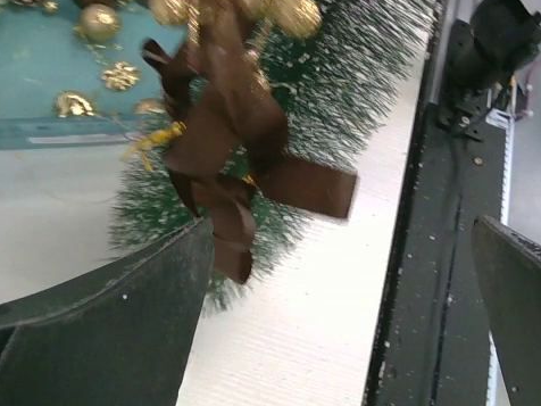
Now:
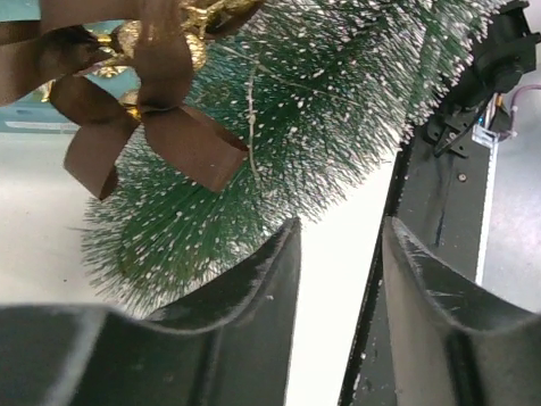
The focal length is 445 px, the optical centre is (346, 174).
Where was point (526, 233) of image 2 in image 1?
out of view
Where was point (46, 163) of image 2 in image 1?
[68, 175]
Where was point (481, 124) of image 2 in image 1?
[494, 106]
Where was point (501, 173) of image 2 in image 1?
[519, 154]
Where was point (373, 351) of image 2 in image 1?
[396, 339]
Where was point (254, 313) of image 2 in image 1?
on the gripper
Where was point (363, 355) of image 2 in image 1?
[386, 343]
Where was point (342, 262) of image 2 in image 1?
[360, 252]
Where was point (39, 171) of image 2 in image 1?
[62, 183]
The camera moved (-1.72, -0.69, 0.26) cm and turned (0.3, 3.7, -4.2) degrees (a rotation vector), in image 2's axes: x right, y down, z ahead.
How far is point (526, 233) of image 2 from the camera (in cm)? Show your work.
Match in image 1: out of view, so can't triangulate
Estimated depth ≈ 59.1 cm
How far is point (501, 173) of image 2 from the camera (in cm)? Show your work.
Match in image 1: (519, 154)
Lens distortion: small
With the camera's turn undone = (519, 154) rotated by (-0.3, -3.7, 4.2) degrees = (488, 168)
Shift in x = 488 - 501 = -13 px
Pixels from centre = 488 - 346 = 142 px
Depth = (focal length * move right - pixels from centre * move ahead) / shift = (445 * (-1.72) - 142 * 0.26) / (-13) = (-765.4 - 36.92) / (-13) = -802.32 / (-13) = 61.7 cm
